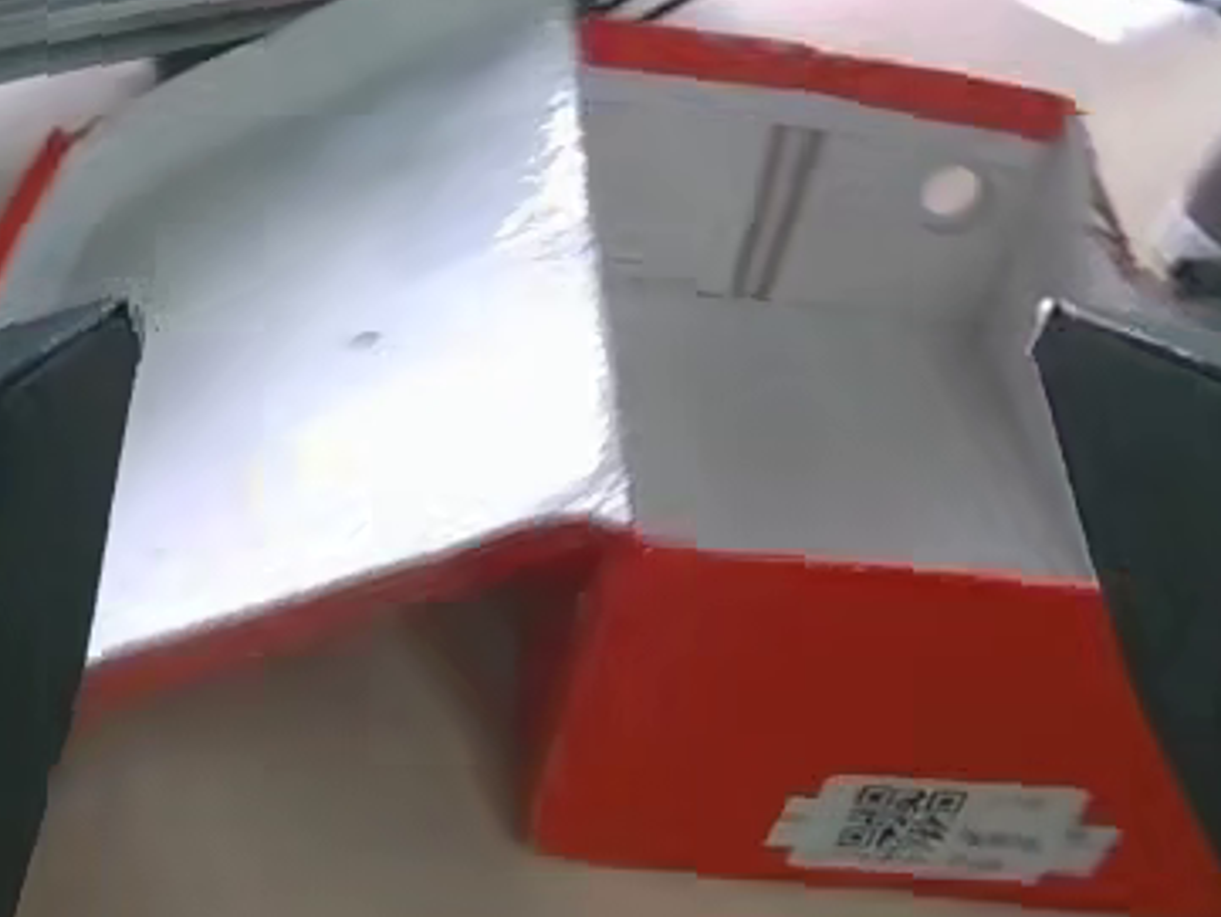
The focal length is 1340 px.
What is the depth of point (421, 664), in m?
0.275
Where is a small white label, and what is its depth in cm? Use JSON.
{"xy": [945, 830], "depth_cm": 24.3}
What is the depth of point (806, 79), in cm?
37.0
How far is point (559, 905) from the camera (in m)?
0.237
